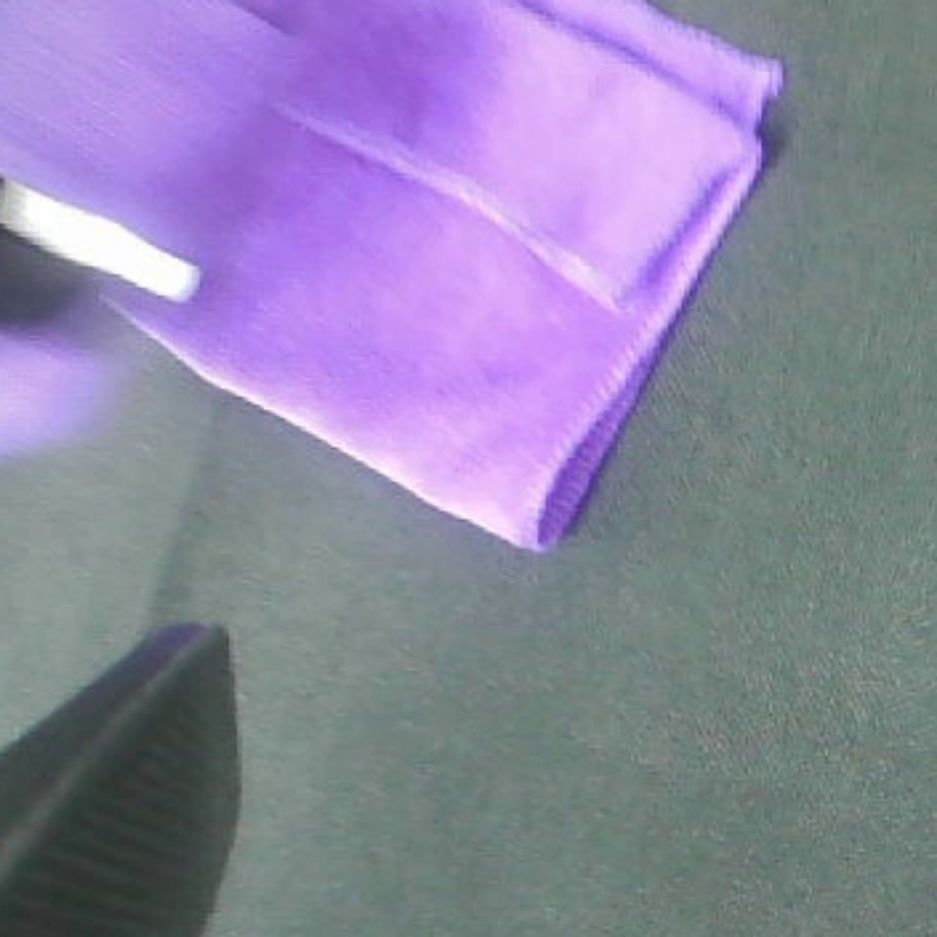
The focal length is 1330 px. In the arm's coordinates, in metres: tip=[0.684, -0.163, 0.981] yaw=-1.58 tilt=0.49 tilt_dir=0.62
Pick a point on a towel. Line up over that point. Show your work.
Towel: at (395, 230)
Going straight down, the gripper lands at: (857, 515)
Gap right in the picture: about -0.129 m
Gap up in the picture: about 0.078 m
Picture right, in the arm's axes = (cos(yaw), sin(yaw)) = (cos(-1.58), sin(-1.58)) = (-0.009, -1.000)
Picture up, in the arm's axes = (-sin(yaw), cos(yaw)) = (1.000, -0.009)
Move = gap right * picture right + gap up * picture up = -0.129 * (-0.009, -1.000) + 0.078 * (1.000, -0.009) = (0.079, 0.128) m
Goal = tip + move = (0.684, -0.163) + (0.079, 0.128) = (0.763, -0.035) m
Distance to move = sqrt(0.079^2 + 0.128^2) = 0.150 m
Already lined up (within 0.02 m)? 0.150 >= 0.02, so no
